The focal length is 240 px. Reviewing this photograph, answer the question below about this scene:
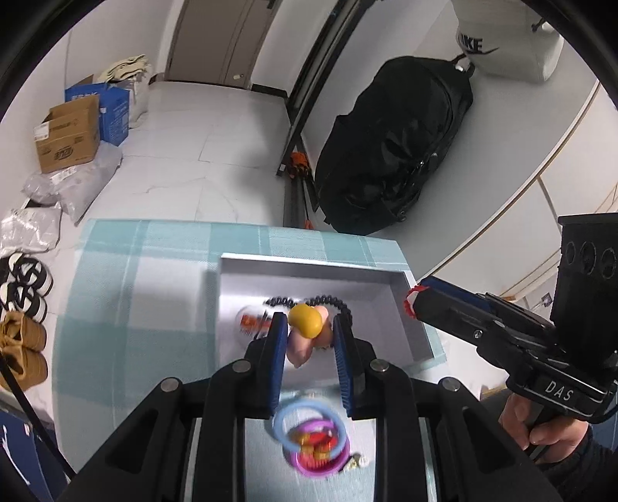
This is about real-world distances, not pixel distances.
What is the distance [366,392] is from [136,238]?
0.256 m

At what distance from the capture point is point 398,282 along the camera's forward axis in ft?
0.789

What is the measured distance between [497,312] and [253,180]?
3.441 ft

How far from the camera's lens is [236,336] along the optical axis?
0.631ft

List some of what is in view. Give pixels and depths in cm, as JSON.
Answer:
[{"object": "counter", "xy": [135, 294], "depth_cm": 17.7}, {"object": "small charm", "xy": [357, 461], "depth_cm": 15.9}, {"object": "grey box", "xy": [418, 332], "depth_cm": 20.6}]

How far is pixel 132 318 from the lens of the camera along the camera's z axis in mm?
164

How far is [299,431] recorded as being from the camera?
16.0 centimetres

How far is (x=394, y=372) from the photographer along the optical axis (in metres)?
0.073

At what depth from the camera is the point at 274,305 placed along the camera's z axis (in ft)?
0.737

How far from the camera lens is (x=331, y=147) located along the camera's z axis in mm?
544

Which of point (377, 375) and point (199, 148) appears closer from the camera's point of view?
point (377, 375)

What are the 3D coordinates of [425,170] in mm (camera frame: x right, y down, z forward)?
(227, -181, 396)

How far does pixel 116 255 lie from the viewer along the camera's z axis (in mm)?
185

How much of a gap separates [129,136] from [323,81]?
1.037 m

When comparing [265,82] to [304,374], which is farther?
[265,82]

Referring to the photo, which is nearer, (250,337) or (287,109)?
(250,337)

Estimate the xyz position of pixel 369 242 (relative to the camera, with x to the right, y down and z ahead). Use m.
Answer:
(0.091, -0.031, 0.347)

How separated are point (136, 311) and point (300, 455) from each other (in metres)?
0.185
